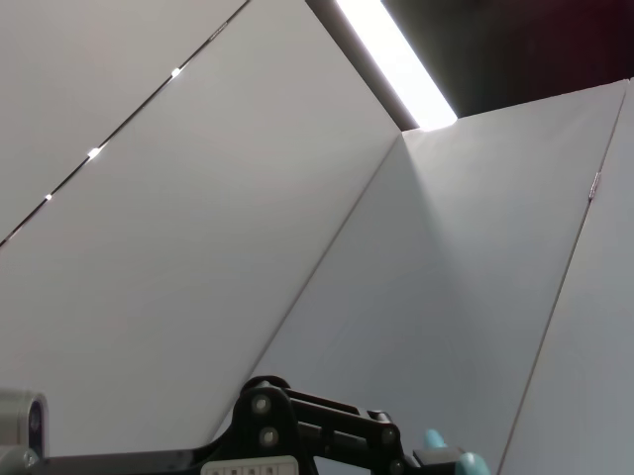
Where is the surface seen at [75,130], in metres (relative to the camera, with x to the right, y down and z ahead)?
(-0.332, -0.146, 0.813)

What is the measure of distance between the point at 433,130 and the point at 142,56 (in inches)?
21.87

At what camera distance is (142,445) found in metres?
0.824

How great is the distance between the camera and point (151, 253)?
86.3 centimetres

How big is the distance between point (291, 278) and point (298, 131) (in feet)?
0.860

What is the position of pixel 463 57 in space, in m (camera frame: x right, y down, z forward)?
(0.729, -0.946, 3.153)

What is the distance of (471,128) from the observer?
107.1 centimetres

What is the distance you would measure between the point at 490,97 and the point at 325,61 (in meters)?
2.289

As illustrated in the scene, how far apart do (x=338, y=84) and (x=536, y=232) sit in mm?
521

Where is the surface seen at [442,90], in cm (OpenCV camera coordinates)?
(66.5, -83.2, 337.4)

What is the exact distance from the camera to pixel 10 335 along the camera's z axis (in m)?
0.737

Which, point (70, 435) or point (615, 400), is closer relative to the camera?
point (615, 400)

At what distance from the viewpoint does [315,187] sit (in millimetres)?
1073

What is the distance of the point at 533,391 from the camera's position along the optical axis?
0.607 meters

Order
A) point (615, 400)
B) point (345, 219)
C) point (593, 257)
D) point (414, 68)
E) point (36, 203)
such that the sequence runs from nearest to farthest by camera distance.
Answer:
point (615, 400) < point (593, 257) < point (36, 203) < point (345, 219) < point (414, 68)

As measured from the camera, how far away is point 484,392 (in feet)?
2.114

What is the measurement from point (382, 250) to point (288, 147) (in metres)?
0.248

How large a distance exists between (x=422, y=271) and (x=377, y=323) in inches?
3.90

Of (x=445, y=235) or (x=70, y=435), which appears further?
(x=445, y=235)

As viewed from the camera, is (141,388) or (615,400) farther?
(141,388)

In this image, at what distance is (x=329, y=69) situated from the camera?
112.3cm

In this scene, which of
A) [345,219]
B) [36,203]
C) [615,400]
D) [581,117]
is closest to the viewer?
[615,400]

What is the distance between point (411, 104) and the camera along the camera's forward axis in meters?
3.232
